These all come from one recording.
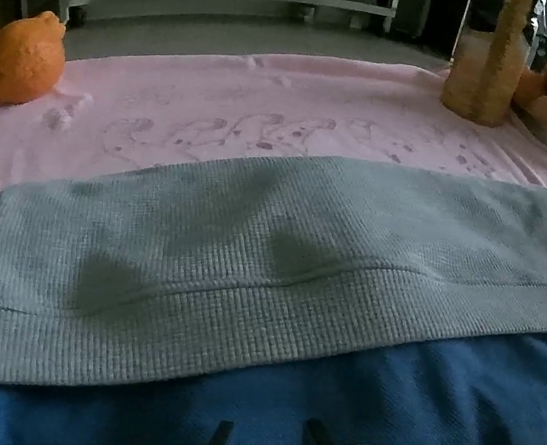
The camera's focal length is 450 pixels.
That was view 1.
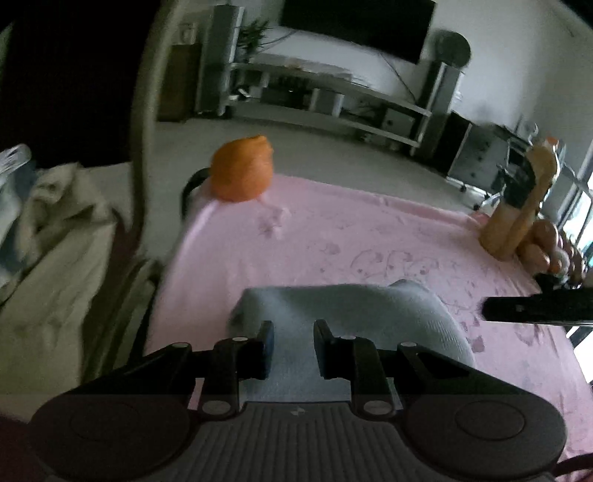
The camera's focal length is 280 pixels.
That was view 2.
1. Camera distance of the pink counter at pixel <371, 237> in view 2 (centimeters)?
41.0 cm
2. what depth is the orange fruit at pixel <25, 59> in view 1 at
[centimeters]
39.4 cm
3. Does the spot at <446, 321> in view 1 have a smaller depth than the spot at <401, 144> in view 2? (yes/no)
yes
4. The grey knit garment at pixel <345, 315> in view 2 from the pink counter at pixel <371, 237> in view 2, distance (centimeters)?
22.9 cm
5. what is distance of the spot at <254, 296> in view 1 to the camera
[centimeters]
20.4 cm
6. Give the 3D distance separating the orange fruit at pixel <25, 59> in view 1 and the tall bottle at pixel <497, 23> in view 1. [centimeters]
50.8 cm
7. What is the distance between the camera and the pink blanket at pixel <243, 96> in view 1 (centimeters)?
46.4 cm
